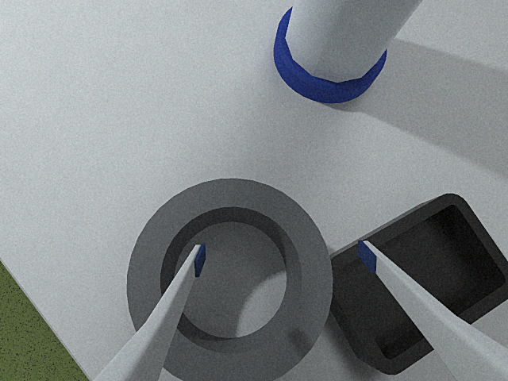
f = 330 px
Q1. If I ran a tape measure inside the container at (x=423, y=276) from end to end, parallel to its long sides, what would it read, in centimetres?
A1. 9.6 centimetres

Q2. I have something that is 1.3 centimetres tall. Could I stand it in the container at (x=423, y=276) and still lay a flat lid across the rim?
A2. yes

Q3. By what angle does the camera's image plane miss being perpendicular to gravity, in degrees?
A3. 16 degrees

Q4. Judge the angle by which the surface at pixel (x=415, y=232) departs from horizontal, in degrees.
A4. 0 degrees

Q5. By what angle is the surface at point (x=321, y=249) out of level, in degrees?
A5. 0 degrees

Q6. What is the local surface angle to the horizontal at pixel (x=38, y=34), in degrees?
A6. 0 degrees

